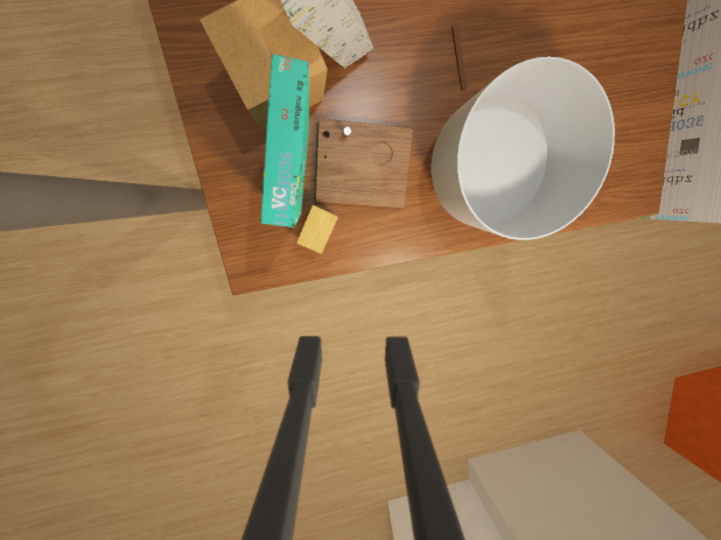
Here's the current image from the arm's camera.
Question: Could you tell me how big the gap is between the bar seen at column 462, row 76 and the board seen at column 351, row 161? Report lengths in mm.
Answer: 99 millimetres

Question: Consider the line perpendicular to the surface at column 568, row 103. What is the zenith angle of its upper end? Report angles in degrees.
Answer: 85 degrees

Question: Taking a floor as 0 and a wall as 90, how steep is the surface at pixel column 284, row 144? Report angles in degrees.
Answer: 0 degrees

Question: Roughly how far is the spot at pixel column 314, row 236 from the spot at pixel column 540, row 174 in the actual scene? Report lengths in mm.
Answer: 407 millimetres

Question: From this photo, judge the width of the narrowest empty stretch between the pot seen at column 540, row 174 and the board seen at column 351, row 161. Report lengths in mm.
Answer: 40 millimetres

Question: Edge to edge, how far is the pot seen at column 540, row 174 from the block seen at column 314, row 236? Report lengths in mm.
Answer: 165 millimetres

